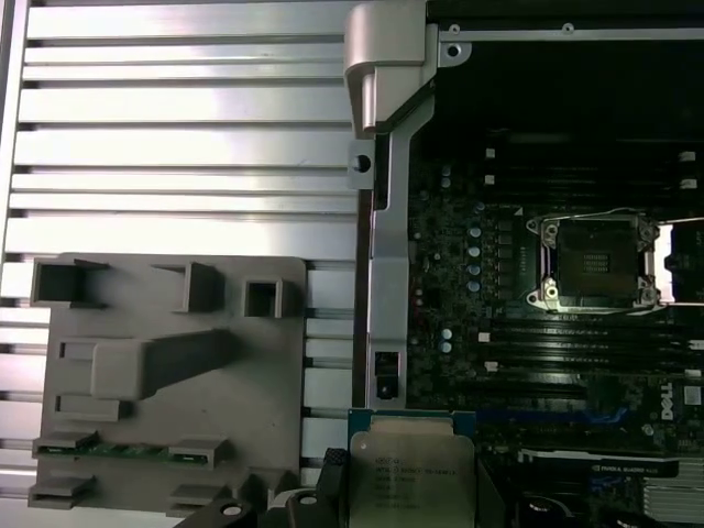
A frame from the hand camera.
The spot at pixel x=94, y=173 sits deeper in the scene than the spot at pixel x=633, y=353, by 65 mm.
The distance between the lens and the spot at pixel x=464, y=299 is 326 mm.
Of the pair the spot at pixel x=33, y=386 and the spot at pixel x=536, y=411, the one farther out is the spot at pixel x=33, y=386.
The depth at the spot at pixel x=9, y=183 is 383 mm.
Seen from the camera, the spot at pixel x=657, y=420 lies at a depth of 310 mm.
